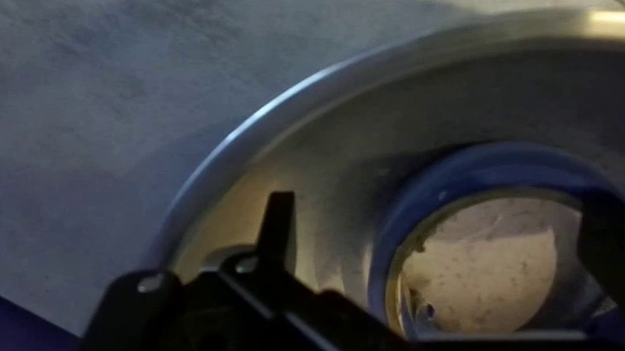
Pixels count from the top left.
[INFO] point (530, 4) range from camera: 164 mm.
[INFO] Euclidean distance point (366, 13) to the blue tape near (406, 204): 66 mm.
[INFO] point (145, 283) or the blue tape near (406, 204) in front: Point (145, 283).
